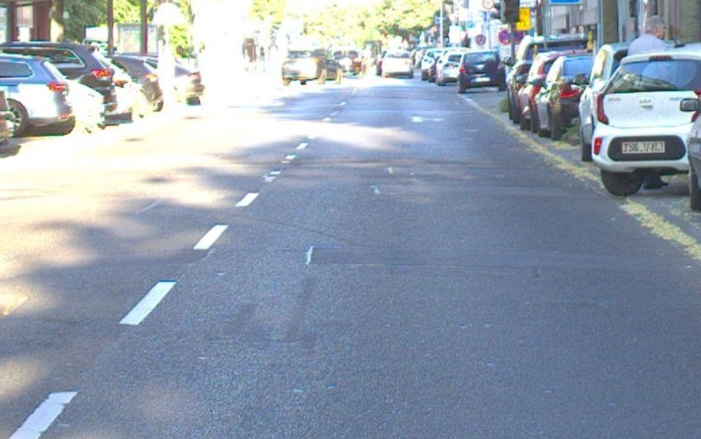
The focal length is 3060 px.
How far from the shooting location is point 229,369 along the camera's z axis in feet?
45.5

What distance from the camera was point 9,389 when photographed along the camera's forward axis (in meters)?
13.1

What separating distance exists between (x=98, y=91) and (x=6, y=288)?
131 feet

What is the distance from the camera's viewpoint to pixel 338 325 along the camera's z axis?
52.2 feet

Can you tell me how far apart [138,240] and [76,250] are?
825 mm

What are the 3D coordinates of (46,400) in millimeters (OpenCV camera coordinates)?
(-1246, 736, 12648)

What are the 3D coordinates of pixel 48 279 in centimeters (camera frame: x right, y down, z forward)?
(-188, 37, 1912)

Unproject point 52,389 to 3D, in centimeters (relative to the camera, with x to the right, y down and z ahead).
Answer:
(-125, 71, 1295)

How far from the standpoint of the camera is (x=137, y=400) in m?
12.7

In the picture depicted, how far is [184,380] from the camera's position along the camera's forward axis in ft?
43.9

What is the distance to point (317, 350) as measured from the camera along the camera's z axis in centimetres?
1483

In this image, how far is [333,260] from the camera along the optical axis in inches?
808

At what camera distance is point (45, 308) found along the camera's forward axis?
16996 millimetres

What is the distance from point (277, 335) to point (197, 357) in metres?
1.10

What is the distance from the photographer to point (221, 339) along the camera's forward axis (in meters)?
15.1
